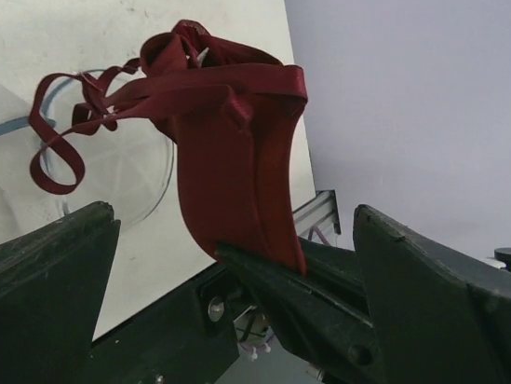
> If we only count the gripper's forward direction, how far is the red bra from the fingertips? (Unit: m) A rough figure will do. Answer in JSON.
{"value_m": 0.04}
> gripper axis vs the red bra: inside 0.01 m? Answer in JSON.
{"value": false}
